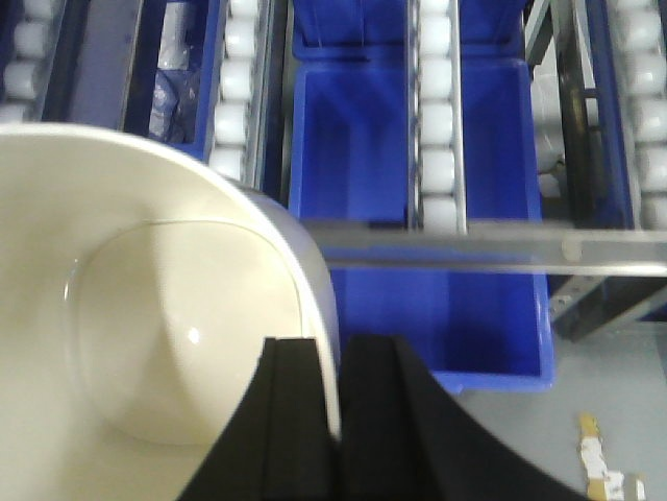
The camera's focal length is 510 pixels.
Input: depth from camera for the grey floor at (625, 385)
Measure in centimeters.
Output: 98.1 centimeters.
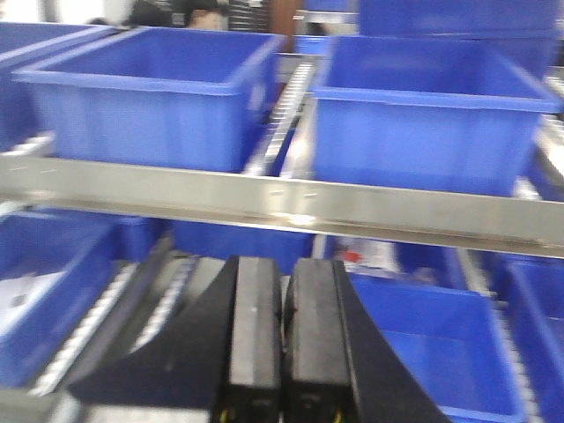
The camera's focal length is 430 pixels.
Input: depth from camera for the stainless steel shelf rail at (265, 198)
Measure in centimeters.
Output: 73.0 centimeters.
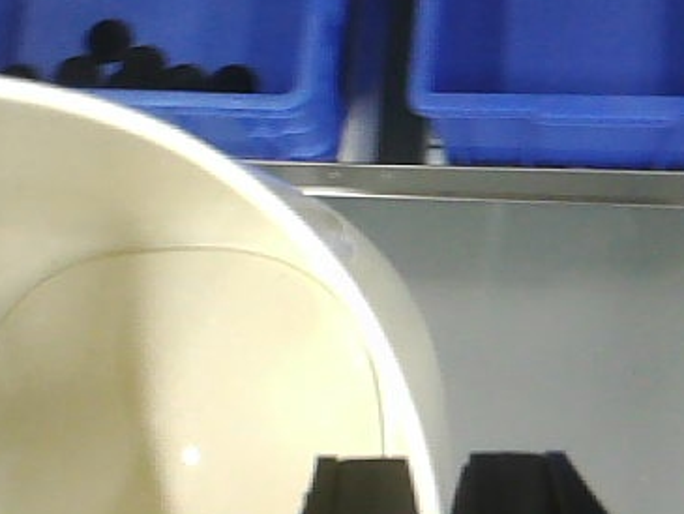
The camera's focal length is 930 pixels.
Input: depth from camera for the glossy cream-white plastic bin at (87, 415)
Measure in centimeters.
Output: 17.7 centimeters.
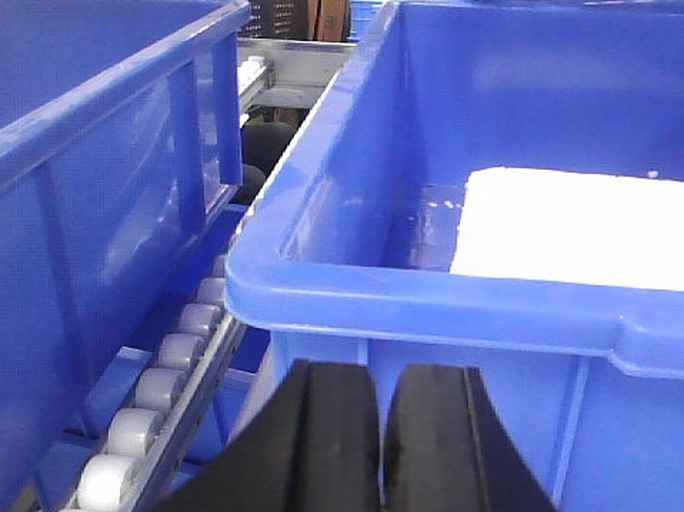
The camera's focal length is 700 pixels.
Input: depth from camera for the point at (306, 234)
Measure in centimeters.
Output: 24.7 centimeters.
